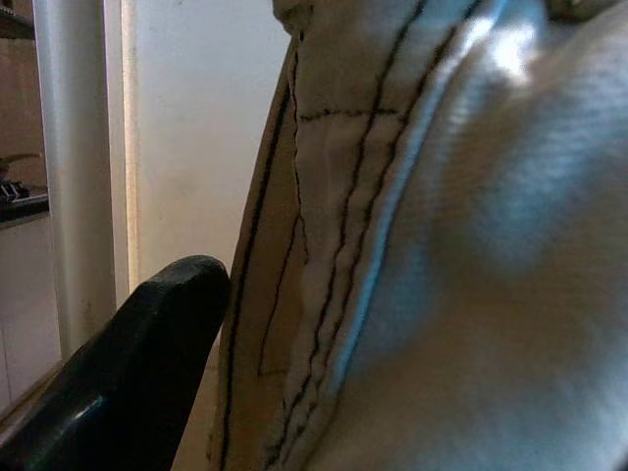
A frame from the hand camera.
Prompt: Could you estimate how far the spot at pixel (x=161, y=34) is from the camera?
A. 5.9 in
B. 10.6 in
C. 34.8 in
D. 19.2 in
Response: B.

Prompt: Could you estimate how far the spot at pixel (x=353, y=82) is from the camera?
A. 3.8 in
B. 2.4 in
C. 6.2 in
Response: B.

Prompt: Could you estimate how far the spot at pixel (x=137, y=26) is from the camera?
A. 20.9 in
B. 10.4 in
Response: B.

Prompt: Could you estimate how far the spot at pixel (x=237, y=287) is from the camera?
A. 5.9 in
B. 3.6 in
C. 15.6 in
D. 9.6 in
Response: B.

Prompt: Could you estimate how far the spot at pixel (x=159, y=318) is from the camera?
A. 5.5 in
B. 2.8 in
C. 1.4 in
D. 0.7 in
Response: B.

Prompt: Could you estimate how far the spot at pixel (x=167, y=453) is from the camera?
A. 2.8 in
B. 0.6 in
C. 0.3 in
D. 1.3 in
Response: A.

